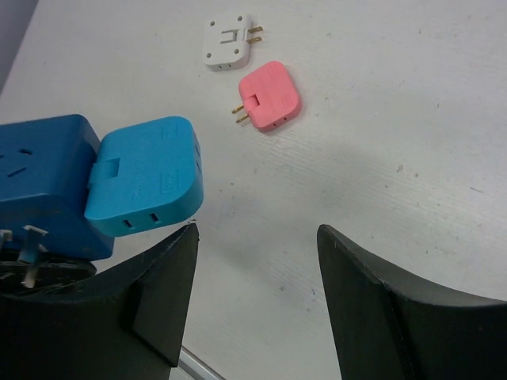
[INFO] the cube ahead of fingertips along the gripper's axis: 20.3cm
[INFO] the white plug side relative to gripper (left/right): Left
[INFO] the cube L-R distance from jaws: 1.1cm to the right
